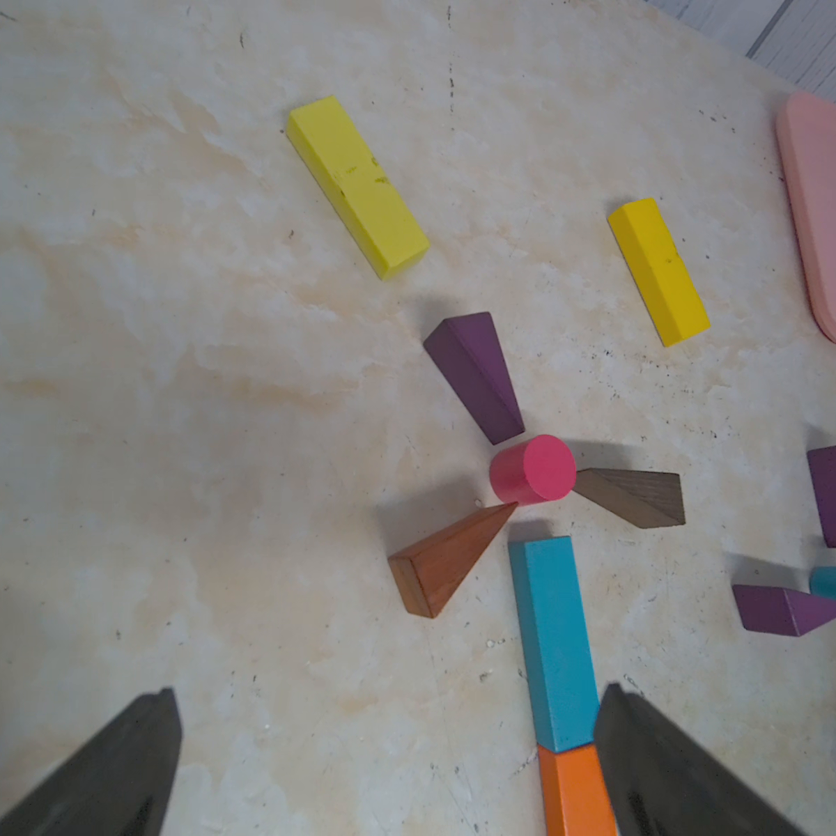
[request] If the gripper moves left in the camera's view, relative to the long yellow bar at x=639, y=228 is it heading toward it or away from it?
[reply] Away from it.
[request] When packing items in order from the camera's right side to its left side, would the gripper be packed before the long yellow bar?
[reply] No.
